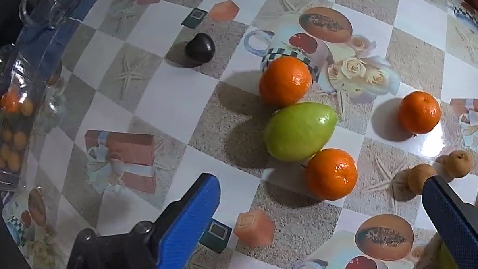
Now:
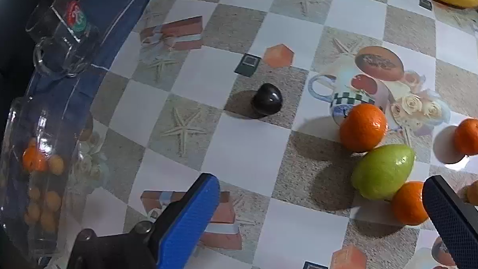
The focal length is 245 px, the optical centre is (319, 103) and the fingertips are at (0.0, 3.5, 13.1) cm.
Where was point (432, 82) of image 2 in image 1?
[383, 49]
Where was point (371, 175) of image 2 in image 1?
[277, 131]
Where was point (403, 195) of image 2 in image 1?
[317, 162]
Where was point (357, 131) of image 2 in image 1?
[272, 82]
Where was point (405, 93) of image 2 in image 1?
[348, 56]
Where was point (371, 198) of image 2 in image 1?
[280, 159]
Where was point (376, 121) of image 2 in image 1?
[296, 75]
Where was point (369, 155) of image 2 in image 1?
[283, 110]
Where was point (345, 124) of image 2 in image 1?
[263, 76]
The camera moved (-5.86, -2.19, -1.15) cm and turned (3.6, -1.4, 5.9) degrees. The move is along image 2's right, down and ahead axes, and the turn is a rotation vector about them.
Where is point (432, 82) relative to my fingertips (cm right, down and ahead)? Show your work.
In image 1: (383, 49)
Lens distortion: too large to triangulate
Depth ~ 24.4 cm
Right of the camera ~ 12.2 cm
Down from the camera ~ -2.3 cm
From the fingertips = (right, down, depth) - fingertips = (12.2, -2.3, 24.4) - (0.0, 3.5, 13.1) = (12.2, -5.8, 11.3) cm
Is that point where the fingertips would close? no
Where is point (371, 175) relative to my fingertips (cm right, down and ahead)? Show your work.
In image 1: (277, 131)
Lens distortion: small
Without the rotation = (277, 131) rotated by (-3.6, 1.4, -5.9) degrees = (287, 150)
Shift in x = 287 - 371 = -84 px
Pixels from centre = 287 - 319 = -32 px
Depth = (focal length * move right - pixels from centre * move ahead) / shift = (245 * (-5.86) - (-32) * (-1.15)) / (-84) = (-1435.7 - 36.8) / (-84) = -1472.5 / (-84) = 17.5 cm
Right of the camera ~ 3.9 cm
Down from the camera ~ 5.4 cm
From the fingertips = (right, down, depth) - fingertips = (3.9, 5.4, 17.5) - (0.0, 3.5, 13.1) = (3.9, 1.9, 4.4) cm
Is that point where the fingertips would close? no
